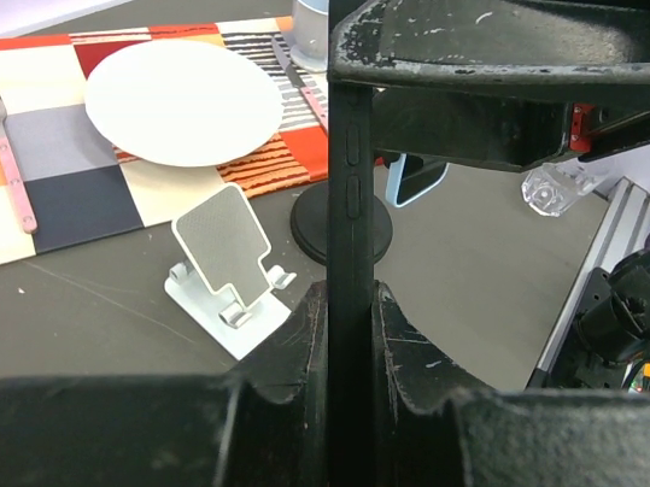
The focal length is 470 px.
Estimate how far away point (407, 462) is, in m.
0.05
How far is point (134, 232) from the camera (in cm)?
45.1
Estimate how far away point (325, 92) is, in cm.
64.2
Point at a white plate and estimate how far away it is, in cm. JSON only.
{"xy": [176, 101], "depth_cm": 53.9}
